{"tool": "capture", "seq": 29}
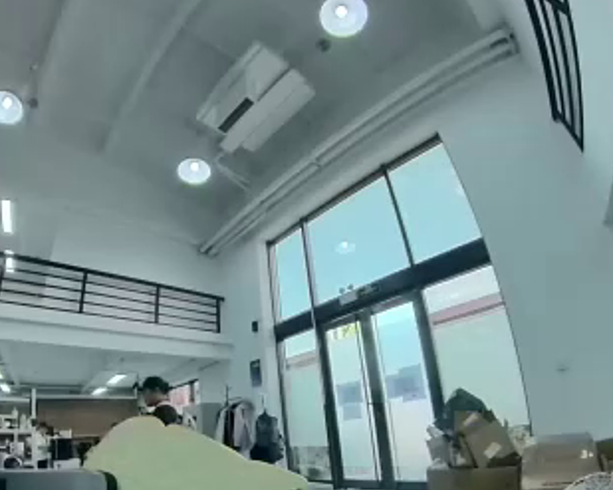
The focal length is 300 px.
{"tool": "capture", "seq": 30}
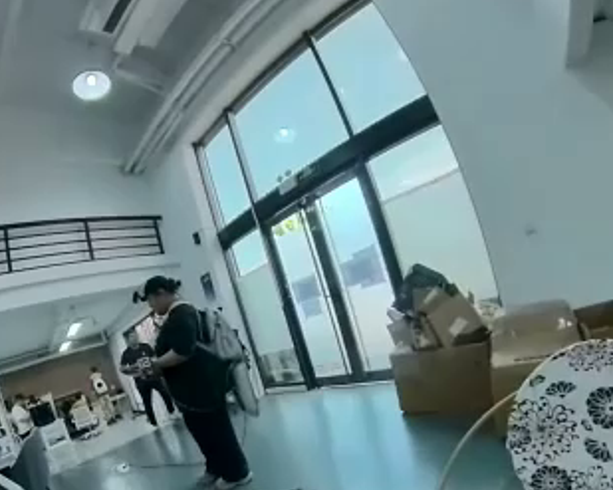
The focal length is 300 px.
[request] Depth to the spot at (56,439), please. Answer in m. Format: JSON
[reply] {"estimate_m": 3.96}
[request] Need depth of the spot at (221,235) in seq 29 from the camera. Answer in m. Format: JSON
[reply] {"estimate_m": 5.72}
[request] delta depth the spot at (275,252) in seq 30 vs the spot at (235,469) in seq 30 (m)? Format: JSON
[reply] {"estimate_m": 2.50}
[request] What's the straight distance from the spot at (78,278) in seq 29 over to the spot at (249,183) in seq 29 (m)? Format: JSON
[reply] {"estimate_m": 3.34}
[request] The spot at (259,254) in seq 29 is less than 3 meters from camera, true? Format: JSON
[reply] {"estimate": false}
